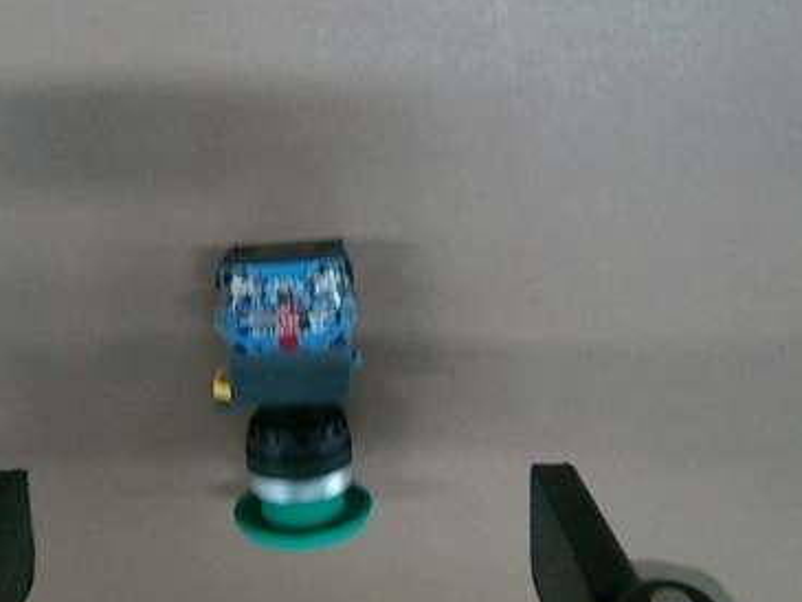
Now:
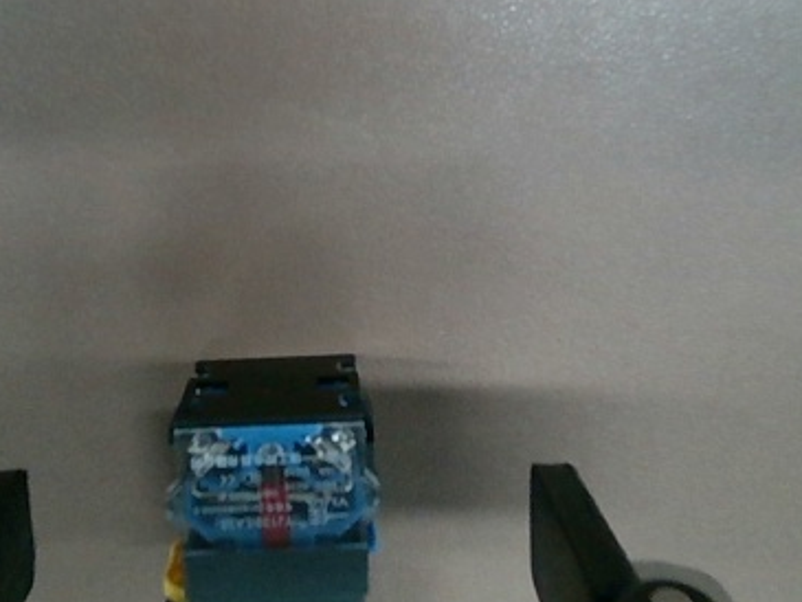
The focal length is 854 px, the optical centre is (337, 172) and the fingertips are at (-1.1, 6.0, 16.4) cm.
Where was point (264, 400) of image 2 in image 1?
[279, 254]
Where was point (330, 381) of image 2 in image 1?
[325, 247]
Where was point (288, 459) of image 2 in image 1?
[296, 288]
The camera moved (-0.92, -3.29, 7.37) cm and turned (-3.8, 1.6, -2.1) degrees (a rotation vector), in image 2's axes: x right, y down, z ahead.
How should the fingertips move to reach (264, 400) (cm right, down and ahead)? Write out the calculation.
In image 1: (279, 254)
Lens distortion: small
Corrected for the turn = (279, 254) rotated by (3.8, -1.6, 2.1) degrees = (253, 195)
Parallax in y = 195 - 400 = -205 px
Pixels from centre = 195 - 172 = 23 px
Depth = (focal length * move down - pixels from centre * move ahead) / parallax = (854 * (-3.29) - 23 * 7.37) / (-205) = (-2809.66 - 169.51) / (-205) = -2979.17 / (-205) = 14.5 cm
Right of the camera = (x - centre x) * depth / focal length = (264 - 337) * 14.5 / 854 = -1.2 cm
Down from the camera = (y - centre y) * depth / focal length = (400 - 172) * 14.5 / 854 = 3.9 cm
Offset = (right, down, depth) - fingertips = (-1.2, 3.9, 14.5) - (-1.1, 6.0, 16.4) = (-0.1, -2.1, -1.9) cm
Would the fingertips close on that exact spot? no
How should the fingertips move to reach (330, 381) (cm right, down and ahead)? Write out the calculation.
In image 1: (325, 247)
Lens distortion: small
Corrected for the turn = (325, 247) rotated by (3.8, -1.6, 2.1) degrees = (300, 189)
Parallax in y = 189 - 381 = -192 px
Pixels from centre = 189 - 172 = 17 px
Depth = (focal length * move down - pixels from centre * move ahead) / parallax = (854 * (-3.29) - 17 * 7.37) / (-192) = (-2809.66 - 125.29) / (-192) = -2934.95 / (-192) = 15.3 cm
Right of the camera = (x - centre x) * depth / focal length = (330 - 337) * 15.3 / 854 = -0.1 cm
Down from the camera = (y - centre y) * depth / focal length = (381 - 172) * 15.3 / 854 = 3.7 cm
Offset = (right, down, depth) - fingertips = (-0.1, 3.7, 15.3) - (-1.1, 6.0, 16.4) = (1.0, -2.3, -1.1) cm
Would the fingertips close on that exact spot? no
